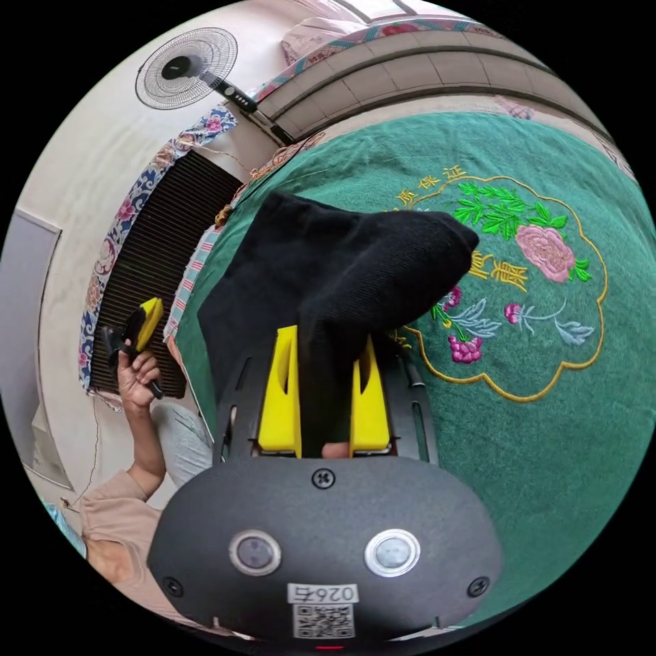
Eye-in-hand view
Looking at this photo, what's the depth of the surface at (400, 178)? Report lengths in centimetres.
51.7
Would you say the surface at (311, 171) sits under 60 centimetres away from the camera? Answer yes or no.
no
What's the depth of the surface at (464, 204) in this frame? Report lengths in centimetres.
36.6
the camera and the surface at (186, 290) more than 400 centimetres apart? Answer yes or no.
no
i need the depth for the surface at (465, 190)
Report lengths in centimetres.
36.6
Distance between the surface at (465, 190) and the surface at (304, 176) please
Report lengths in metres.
0.907
